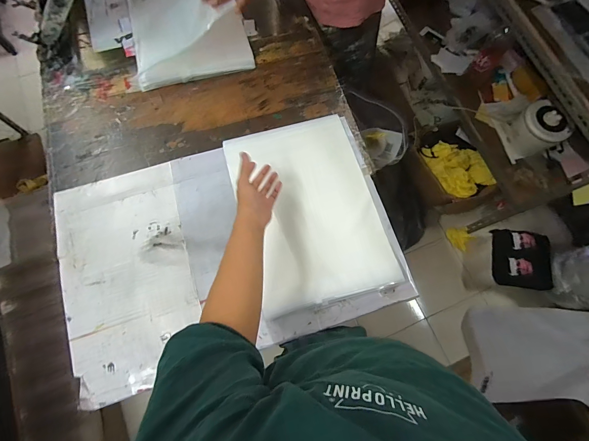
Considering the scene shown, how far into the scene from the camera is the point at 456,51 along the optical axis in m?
1.30

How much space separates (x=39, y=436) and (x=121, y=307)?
0.71 metres

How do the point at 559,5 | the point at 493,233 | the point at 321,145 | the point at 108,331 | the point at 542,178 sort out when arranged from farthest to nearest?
the point at 493,233 > the point at 542,178 > the point at 559,5 > the point at 321,145 > the point at 108,331

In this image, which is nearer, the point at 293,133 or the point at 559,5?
the point at 293,133

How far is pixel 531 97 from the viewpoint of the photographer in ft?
3.92

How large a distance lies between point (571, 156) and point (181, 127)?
4.506ft

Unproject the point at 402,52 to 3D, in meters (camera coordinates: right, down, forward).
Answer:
(0.583, -0.913, 1.638)

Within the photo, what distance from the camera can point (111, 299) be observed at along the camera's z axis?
614mm

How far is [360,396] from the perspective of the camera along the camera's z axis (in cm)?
23.0

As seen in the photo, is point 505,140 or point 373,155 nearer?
point 373,155

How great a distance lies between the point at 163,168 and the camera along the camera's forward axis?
705 mm

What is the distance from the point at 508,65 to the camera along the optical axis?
4.040 feet

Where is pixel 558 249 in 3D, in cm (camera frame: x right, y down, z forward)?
(122.3, 13.2, 139.7)

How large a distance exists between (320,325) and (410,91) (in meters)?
1.53

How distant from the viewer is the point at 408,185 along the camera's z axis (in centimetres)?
148.8

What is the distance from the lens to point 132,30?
816mm

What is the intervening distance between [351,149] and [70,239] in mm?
657

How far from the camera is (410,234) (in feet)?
5.03

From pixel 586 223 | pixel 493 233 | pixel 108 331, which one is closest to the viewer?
pixel 108 331

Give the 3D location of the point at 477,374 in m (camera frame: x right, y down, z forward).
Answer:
(0.495, 0.417, 0.816)

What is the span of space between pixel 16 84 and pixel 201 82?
4.781ft

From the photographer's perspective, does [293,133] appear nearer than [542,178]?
Yes

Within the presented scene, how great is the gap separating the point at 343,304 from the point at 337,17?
798 millimetres
